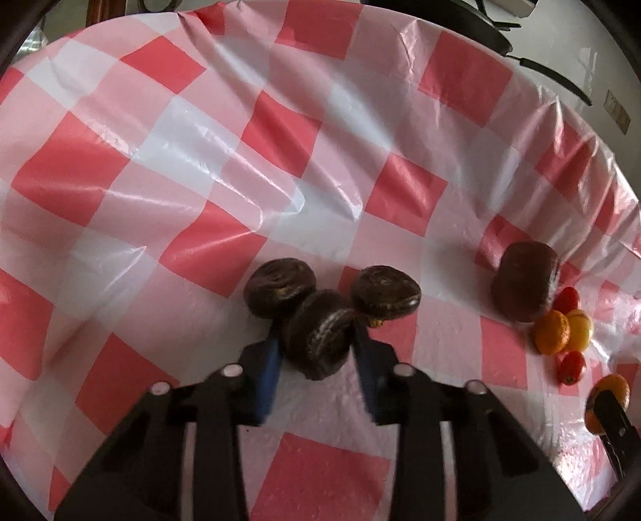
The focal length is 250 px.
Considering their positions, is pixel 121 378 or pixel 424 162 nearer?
pixel 121 378

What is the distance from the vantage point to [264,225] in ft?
0.562

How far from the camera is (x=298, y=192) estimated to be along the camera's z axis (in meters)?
0.181

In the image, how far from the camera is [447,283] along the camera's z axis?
0.172 meters

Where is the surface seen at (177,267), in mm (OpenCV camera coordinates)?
(-90, 1, 138)

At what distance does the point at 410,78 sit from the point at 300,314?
0.165 m

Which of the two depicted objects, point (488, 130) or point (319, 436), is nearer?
point (319, 436)

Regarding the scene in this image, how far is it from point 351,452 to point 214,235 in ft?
0.485

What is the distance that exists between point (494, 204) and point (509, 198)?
1.5 centimetres

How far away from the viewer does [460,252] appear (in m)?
0.194

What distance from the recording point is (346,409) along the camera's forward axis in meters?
0.107

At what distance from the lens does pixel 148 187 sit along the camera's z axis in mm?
108

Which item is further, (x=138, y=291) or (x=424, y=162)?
(x=424, y=162)

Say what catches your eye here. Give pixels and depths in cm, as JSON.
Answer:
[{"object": "dark shrivelled fruit", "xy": [318, 339], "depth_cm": 9.7}]

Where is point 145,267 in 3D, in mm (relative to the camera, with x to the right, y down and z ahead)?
(-108, 2, 125)

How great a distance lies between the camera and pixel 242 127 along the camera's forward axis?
14.9 centimetres

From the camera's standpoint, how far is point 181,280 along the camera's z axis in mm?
135

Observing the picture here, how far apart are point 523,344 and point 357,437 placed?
0.160m
